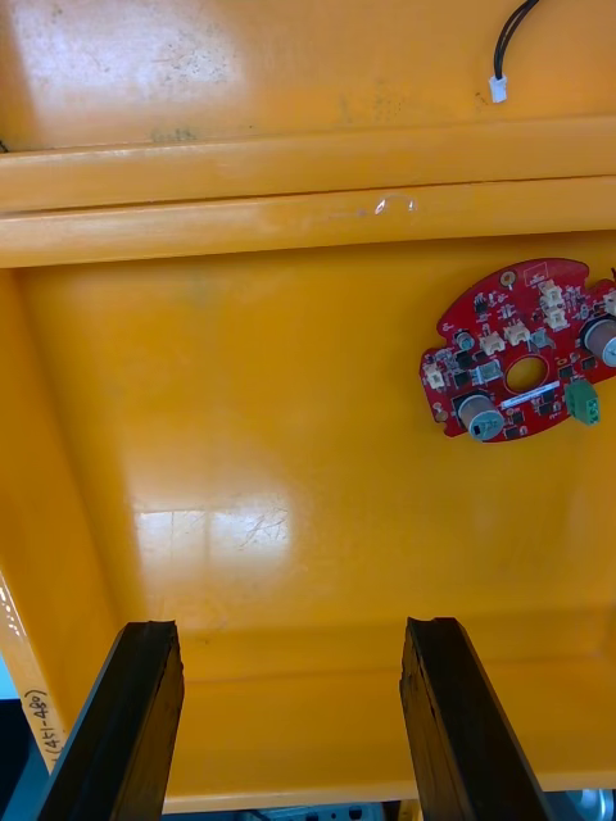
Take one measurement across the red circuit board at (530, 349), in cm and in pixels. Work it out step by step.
Physical span: about 6.9 cm
Endpoints: (430, 349), (585, 349)
Span in pixels = 585 - 430 = 155 px
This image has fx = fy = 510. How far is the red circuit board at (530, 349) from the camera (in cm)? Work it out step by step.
Distance from the camera = focal length * physical span / span in pixels = 510 * 6.9 / 155 = 22.7 cm
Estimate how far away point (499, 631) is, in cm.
30.8
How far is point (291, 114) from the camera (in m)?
0.19
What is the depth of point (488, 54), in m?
0.19
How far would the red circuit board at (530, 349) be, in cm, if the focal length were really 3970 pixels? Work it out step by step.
Distance from the camera = focal length * physical span / span in pixels = 3970 * 6.9 / 155 = 176.7 cm
